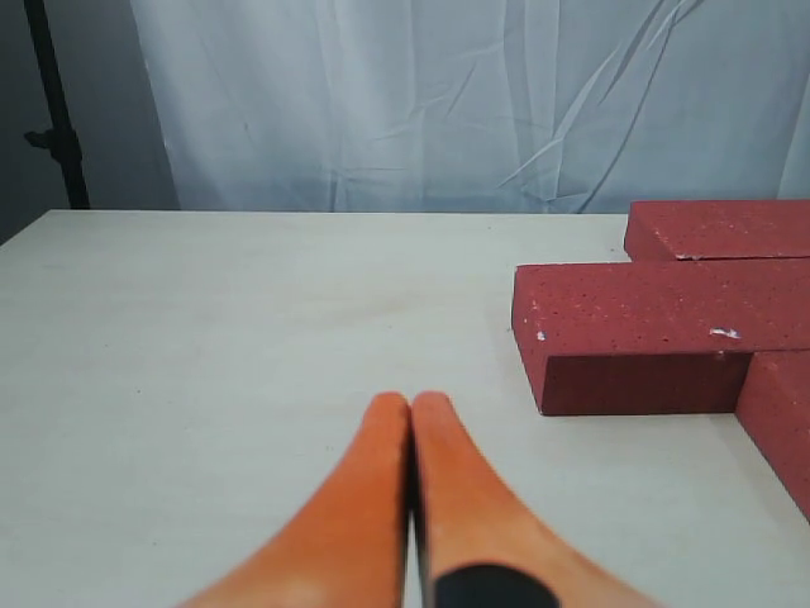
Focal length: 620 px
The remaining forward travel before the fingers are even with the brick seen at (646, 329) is 27cm.
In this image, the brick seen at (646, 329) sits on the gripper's right.
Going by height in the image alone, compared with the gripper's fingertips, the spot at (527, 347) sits higher.
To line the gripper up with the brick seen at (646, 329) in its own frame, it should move 16cm right and 10cm down.
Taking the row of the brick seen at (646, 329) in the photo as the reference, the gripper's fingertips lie below it.
